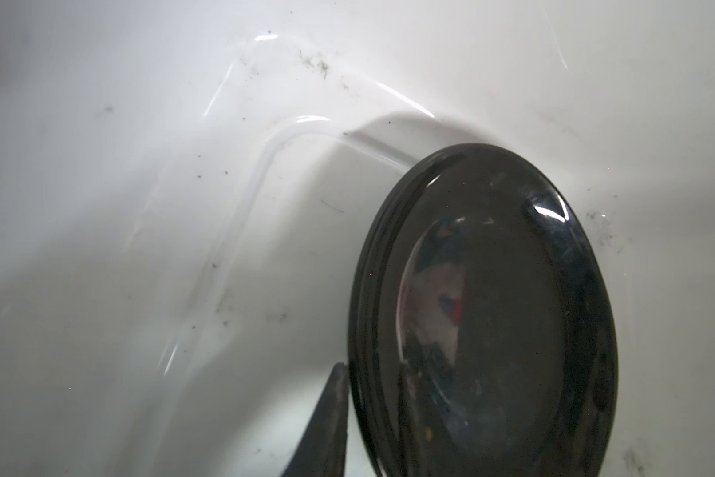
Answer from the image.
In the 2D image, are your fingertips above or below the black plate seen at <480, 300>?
below
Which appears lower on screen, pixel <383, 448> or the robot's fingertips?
pixel <383, 448>
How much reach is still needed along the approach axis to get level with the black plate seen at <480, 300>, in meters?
approx. 0.042 meters
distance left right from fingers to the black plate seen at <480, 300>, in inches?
right: 2.0 inches
